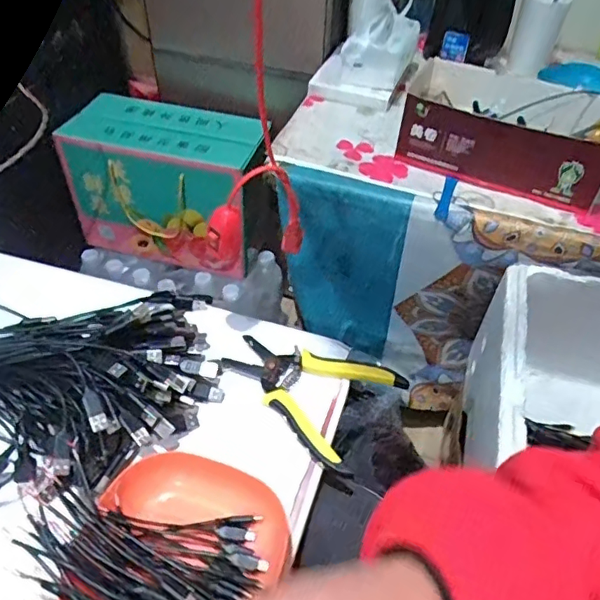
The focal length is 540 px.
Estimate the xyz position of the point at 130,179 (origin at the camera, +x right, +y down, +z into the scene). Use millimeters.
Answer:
(-275, -195, 875)

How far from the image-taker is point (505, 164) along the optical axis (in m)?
0.658

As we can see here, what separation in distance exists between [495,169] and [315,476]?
447 mm

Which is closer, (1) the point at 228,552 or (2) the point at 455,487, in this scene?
(2) the point at 455,487

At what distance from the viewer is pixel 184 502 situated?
0.411 meters

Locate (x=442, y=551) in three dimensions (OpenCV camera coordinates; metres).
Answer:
(0.079, 0.140, 0.300)

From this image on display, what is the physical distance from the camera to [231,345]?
0.527 meters

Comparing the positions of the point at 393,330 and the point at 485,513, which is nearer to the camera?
the point at 485,513

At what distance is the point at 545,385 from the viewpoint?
0.812 metres

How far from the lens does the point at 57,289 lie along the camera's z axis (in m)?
0.578

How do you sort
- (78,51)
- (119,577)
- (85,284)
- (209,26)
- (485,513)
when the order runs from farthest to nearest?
(78,51)
(209,26)
(85,284)
(119,577)
(485,513)

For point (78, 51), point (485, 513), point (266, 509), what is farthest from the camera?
point (78, 51)

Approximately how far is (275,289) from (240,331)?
20.42 inches

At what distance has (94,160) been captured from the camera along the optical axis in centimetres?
86.4

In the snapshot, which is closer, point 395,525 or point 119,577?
point 395,525

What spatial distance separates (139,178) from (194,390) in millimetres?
505

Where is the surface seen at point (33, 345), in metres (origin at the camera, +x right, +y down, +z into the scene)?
(-0.228, 0.039, 0.463)

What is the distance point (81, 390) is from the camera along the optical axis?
431mm

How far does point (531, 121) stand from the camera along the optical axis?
28.06 inches

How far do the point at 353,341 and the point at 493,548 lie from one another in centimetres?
61.1

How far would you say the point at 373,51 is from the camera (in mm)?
778

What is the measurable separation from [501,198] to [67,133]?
2.133 ft

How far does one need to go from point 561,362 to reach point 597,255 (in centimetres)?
21.3
